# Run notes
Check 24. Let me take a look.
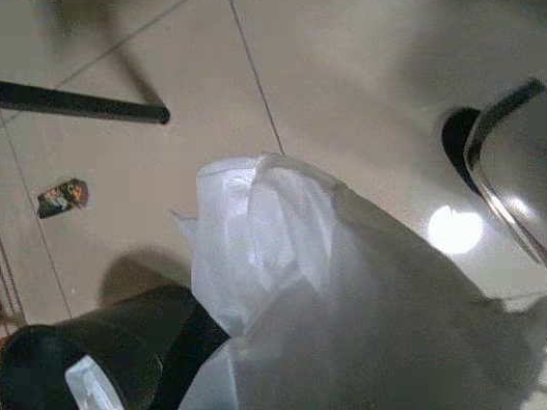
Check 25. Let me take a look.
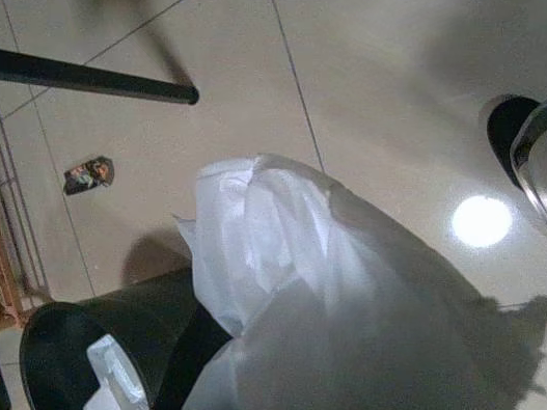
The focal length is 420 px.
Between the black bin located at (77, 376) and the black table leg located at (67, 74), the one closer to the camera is the black table leg.
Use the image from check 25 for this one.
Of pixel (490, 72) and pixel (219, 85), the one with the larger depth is pixel (219, 85).
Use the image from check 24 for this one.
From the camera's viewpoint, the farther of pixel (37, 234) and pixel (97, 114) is pixel (37, 234).
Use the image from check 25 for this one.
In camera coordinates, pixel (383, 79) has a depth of 55 centimeters.
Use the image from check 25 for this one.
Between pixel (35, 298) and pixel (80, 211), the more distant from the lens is pixel (35, 298).
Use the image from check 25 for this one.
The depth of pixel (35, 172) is 91 centimeters.
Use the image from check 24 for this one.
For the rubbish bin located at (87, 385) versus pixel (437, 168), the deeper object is the rubbish bin located at (87, 385).
